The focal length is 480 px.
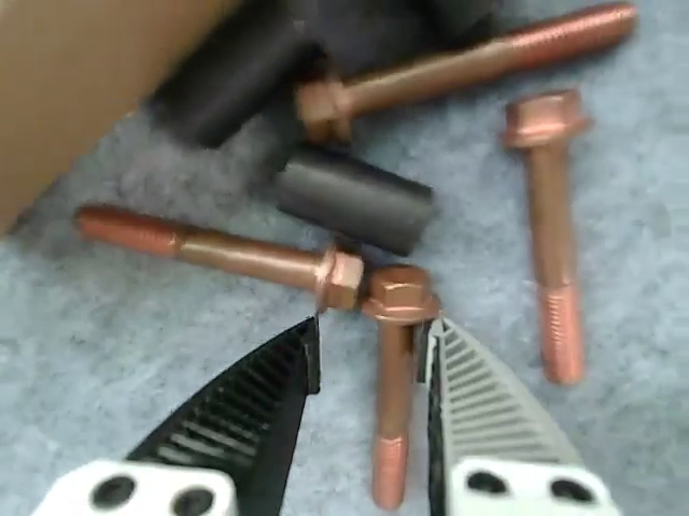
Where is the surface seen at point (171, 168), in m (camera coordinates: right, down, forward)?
(-0.044, -0.023, 0.126)

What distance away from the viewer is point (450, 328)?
114 mm

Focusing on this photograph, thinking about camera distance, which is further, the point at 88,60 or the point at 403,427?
the point at 403,427

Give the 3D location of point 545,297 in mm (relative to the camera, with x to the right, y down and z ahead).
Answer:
(50, 10, 122)

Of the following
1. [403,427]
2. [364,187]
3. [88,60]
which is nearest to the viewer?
[88,60]

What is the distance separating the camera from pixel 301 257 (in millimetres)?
120

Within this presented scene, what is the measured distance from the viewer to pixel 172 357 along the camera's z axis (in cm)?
14.1

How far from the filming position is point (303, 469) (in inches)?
5.85

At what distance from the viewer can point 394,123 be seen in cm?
11.9

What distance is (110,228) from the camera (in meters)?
0.124

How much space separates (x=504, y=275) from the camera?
12.8 centimetres

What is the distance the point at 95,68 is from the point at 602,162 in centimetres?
11.3

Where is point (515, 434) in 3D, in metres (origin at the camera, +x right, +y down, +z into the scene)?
(0.029, 0.030, 0.081)

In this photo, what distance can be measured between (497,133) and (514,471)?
0.258 feet

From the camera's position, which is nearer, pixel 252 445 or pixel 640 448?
pixel 252 445

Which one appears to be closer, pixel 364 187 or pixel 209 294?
pixel 364 187

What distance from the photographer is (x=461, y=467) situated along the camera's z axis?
7.3cm

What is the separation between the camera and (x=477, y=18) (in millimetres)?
99

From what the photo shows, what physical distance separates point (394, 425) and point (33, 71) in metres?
0.112

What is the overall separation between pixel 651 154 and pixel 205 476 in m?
0.120

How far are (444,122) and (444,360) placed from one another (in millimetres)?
57

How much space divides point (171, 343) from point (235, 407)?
52 mm

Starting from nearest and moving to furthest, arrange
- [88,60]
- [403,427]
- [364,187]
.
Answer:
[88,60]
[364,187]
[403,427]
